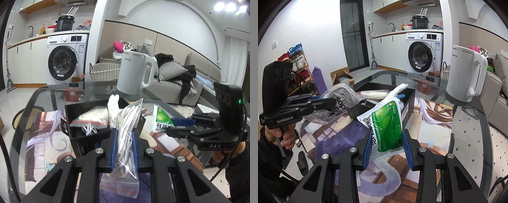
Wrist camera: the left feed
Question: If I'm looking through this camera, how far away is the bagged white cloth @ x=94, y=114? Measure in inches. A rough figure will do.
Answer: Relative to the camera, the bagged white cloth @ x=94, y=114 sits at a depth of 8in.

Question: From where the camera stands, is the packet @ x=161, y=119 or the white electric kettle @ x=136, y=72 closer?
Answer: Weighing the packet @ x=161, y=119 against the white electric kettle @ x=136, y=72 for camera distance, the nearer is the packet.

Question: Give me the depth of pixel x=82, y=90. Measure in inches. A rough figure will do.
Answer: From the viewpoint of this photo, pixel x=82, y=90 is 20in away.

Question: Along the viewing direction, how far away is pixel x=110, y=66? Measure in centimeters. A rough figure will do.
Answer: Pixel x=110, y=66 is at a depth of 143cm.

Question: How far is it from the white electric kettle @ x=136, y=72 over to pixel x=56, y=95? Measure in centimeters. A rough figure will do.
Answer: The vector from the white electric kettle @ x=136, y=72 to pixel x=56, y=95 has a length of 41cm.

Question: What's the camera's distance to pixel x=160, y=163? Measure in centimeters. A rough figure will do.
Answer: From where the picture was taken, pixel x=160, y=163 is about 6cm away.

